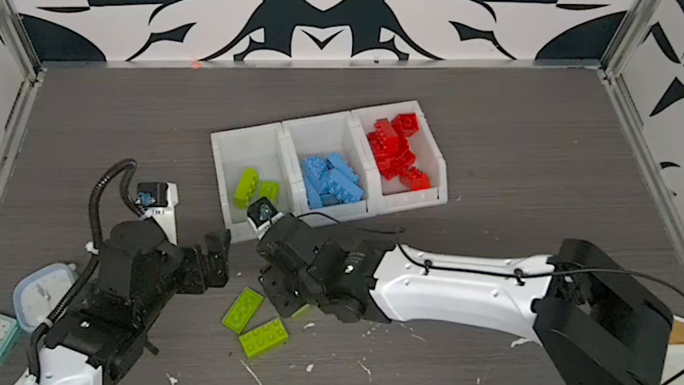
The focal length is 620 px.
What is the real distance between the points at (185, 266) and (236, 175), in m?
0.317
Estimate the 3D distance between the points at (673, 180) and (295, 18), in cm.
75.9
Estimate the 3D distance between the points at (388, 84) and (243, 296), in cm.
54.4
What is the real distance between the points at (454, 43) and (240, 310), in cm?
69.6
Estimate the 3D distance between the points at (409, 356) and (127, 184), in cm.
47.7
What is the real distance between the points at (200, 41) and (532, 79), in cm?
68.0
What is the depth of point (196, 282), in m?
0.759
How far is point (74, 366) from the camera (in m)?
0.567
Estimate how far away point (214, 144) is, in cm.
102.2
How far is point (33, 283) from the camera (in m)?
0.898
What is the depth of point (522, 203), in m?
1.045
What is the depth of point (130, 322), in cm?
64.3
